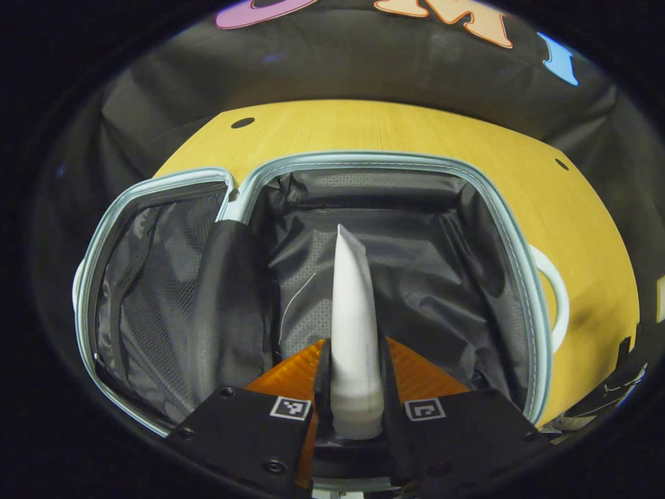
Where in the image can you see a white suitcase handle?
(562, 301)

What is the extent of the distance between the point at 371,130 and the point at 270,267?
324 millimetres

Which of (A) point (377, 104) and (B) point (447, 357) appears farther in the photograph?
(A) point (377, 104)

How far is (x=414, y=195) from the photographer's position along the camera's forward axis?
19.3cm

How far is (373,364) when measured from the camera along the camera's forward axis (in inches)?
3.93

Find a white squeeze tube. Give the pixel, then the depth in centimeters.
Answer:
[352,305], 12.6 centimeters

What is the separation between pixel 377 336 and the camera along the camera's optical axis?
0.402 feet

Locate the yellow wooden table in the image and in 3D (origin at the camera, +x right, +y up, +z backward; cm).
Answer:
(401, 128), at (12.3, 26.3, -34.8)

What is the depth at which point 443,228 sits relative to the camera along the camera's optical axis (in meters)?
0.202

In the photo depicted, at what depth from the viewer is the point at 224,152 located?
33.1 cm

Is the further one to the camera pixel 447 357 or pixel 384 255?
pixel 384 255

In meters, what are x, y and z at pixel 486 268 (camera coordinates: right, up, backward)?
(0.134, -0.019, -0.160)

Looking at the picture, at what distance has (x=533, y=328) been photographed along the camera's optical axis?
0.327 feet

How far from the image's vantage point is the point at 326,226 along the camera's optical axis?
0.212 meters

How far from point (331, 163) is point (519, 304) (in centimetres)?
20.6

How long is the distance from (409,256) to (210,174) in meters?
0.236

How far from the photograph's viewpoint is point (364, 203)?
211mm

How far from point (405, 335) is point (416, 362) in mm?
69

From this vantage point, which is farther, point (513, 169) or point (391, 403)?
point (513, 169)

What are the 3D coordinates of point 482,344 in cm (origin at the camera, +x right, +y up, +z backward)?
(12.8, -9.5, -14.3)
